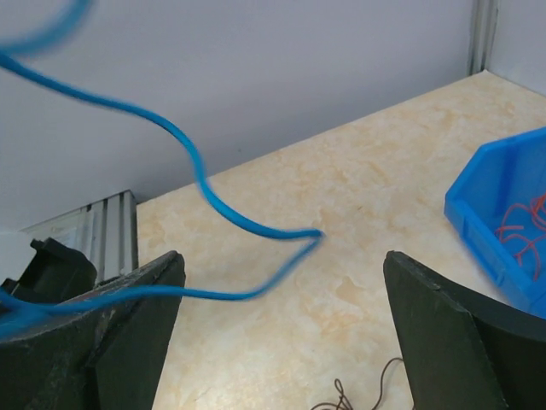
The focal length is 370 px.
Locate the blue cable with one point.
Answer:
(251, 224)

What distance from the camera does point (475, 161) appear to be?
0.376 meters

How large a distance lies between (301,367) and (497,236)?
0.882 feet

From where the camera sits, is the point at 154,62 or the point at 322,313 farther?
the point at 154,62

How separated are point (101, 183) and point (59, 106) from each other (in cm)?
14.4

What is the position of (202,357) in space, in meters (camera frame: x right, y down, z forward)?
(-0.076, 0.165, 0.403)

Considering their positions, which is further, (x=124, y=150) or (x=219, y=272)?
(x=124, y=150)

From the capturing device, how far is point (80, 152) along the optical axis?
62.0 cm

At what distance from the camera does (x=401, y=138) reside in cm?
59.8

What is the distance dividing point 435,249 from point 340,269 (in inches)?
4.51

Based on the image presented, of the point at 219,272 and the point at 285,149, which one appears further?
the point at 285,149

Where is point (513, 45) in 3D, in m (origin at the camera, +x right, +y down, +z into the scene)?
(0.439, -0.291, 0.642)

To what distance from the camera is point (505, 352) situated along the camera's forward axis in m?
0.064

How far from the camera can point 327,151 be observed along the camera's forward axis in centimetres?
62.2

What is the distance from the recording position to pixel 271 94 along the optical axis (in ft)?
2.139

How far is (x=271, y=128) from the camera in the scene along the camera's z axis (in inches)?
27.15

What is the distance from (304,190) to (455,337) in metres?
0.483

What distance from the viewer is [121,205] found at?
0.653 m
